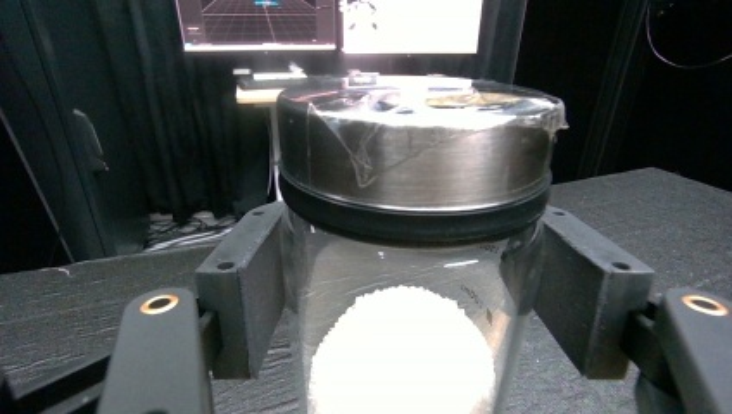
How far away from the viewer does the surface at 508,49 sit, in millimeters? Depth: 1981 millimeters.
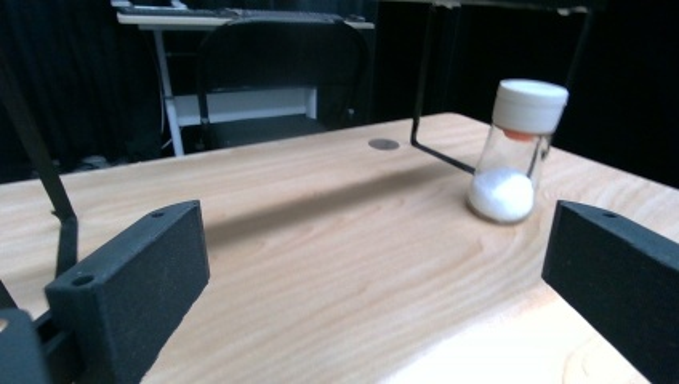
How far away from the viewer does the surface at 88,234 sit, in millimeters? Depth: 307 millimeters.
